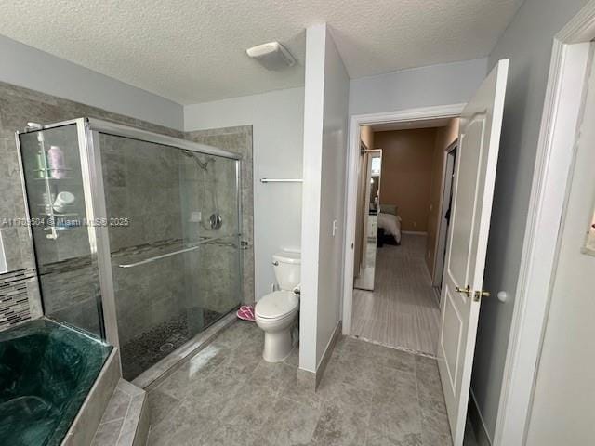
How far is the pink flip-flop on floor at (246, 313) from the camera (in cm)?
254.3
